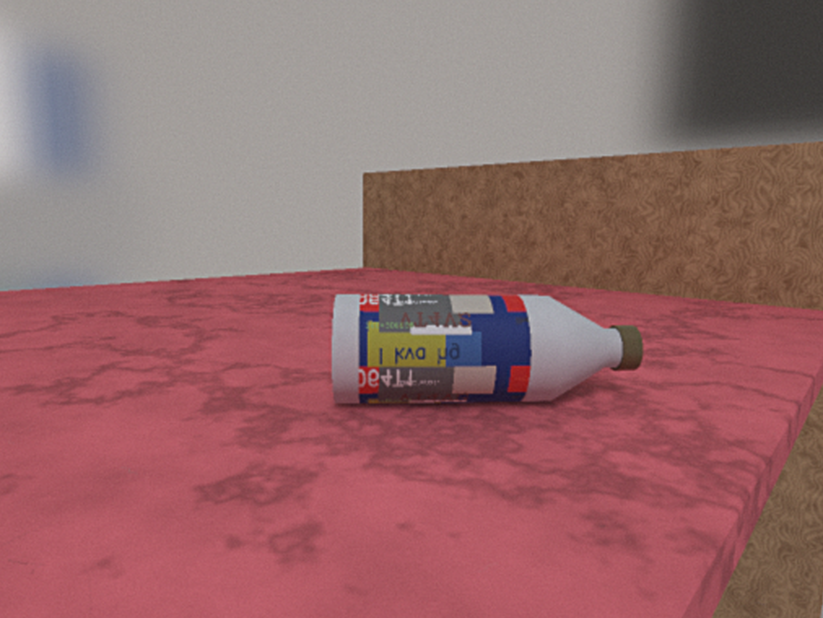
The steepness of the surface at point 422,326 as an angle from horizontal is 54 deg.
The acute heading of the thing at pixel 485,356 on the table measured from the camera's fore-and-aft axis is 87 deg.
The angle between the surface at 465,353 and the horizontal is 83 deg.
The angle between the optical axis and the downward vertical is 81 deg.
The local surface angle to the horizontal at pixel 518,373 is 77 deg.
